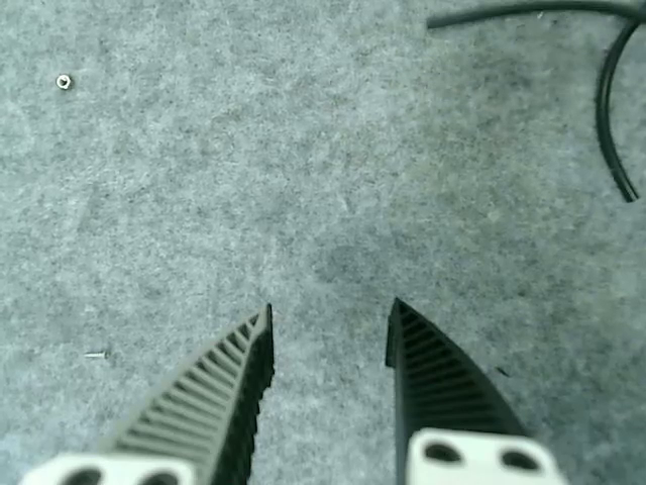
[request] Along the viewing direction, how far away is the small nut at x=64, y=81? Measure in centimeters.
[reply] 18.2 cm
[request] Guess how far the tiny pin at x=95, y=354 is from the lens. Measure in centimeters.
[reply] 16.9 cm
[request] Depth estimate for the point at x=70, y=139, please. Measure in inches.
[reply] 7.1 in
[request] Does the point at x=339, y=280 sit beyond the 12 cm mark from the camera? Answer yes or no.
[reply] yes
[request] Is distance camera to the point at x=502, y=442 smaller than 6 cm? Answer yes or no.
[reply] no
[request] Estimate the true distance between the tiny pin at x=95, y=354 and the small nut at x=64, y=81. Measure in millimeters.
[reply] 108 mm
